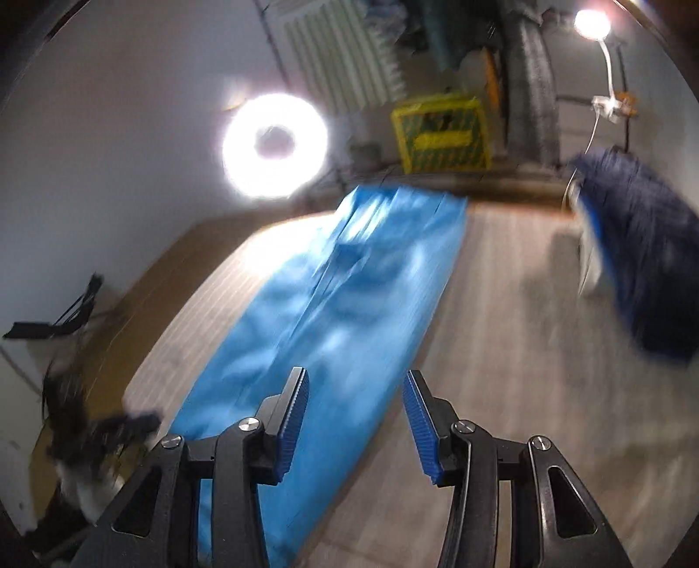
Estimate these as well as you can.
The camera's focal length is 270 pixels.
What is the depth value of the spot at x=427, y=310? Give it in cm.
It's 31 cm away.
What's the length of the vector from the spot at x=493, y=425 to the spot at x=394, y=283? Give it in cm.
Just about 22 cm.
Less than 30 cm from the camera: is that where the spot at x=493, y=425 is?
yes
